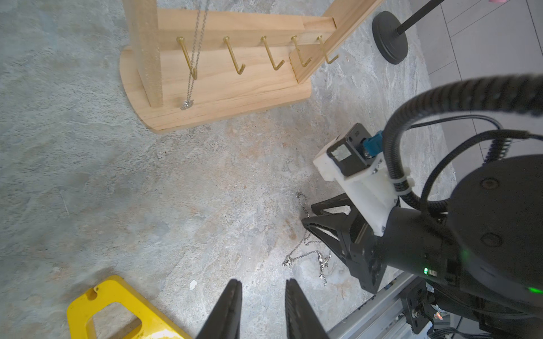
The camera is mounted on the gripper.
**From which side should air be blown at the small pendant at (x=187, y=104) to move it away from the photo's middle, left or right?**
right

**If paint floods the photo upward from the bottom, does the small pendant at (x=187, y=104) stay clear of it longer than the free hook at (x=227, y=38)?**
no

